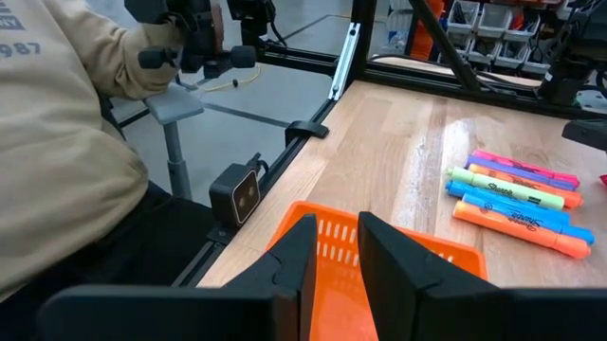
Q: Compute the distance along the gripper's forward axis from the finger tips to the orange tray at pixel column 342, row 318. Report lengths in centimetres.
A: 8.9
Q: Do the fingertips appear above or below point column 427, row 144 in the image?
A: below
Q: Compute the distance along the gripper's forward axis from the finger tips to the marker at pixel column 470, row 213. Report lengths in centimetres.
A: 18.8
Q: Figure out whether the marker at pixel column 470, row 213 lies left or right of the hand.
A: right
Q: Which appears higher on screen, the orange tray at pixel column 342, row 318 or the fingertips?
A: the fingertips
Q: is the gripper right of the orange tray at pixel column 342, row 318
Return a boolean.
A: false
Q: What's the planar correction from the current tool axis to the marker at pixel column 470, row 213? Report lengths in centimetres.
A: 16.2 right, then 9.7 down
